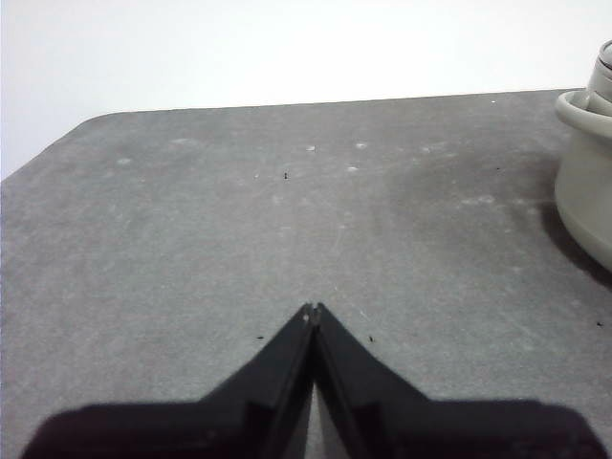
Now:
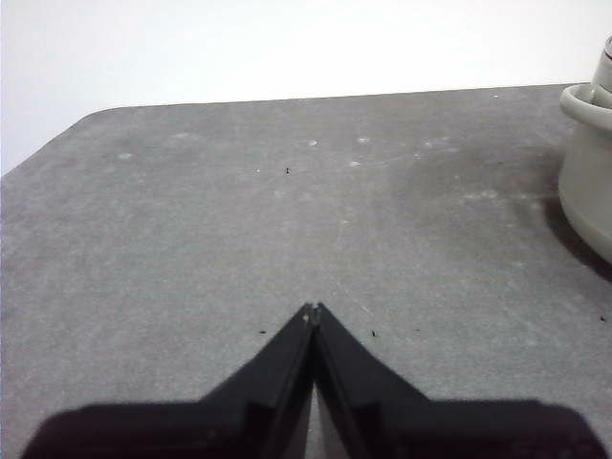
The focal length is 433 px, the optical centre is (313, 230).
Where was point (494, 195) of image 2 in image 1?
[492, 200]
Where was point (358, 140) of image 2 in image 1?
[356, 145]
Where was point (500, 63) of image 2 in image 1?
[497, 69]
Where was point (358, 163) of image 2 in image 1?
[355, 169]
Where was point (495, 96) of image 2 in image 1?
[492, 101]
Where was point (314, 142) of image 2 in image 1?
[312, 148]
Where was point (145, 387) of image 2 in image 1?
[143, 393]
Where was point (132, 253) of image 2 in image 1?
[130, 259]
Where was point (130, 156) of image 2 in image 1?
[129, 161]
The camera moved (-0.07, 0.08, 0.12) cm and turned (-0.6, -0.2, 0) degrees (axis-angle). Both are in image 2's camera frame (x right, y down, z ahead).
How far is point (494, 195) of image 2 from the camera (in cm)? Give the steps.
Same point in image 1: (492, 200)
Lens distortion: small
Corrected for the turn = (492, 200) rotated by (0.6, 0.2, 0) degrees = (494, 195)
Shift in x = 494 - 494 = 0 px, too small to triangulate
Depth: about 41.3 cm
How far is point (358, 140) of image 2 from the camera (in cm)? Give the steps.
Same point in image 1: (356, 145)
Lens distortion: small
Corrected for the turn = (356, 145) rotated by (0.6, 0.2, 0) degrees = (358, 140)
Shift in x = 358 - 358 = 0 px, too small to triangulate
Depth: about 54.6 cm
